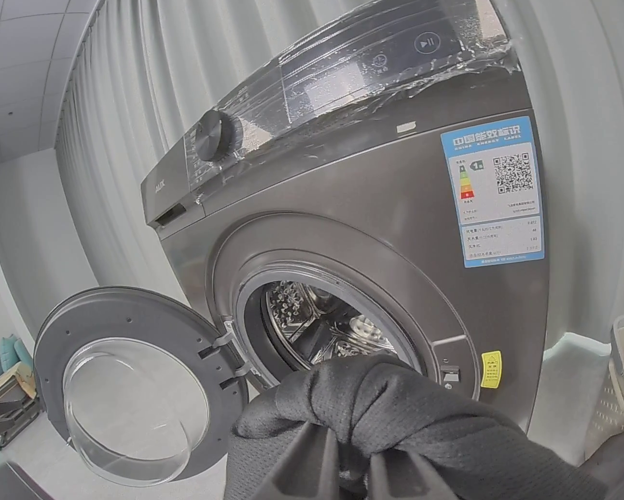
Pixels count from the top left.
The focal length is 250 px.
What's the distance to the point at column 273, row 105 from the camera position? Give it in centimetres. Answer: Roughly 22.5 cm.
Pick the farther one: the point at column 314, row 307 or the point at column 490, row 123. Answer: The point at column 314, row 307.
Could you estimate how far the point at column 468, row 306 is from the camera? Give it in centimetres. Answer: Roughly 19.5 cm.
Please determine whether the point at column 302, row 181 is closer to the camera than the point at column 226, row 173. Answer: Yes.
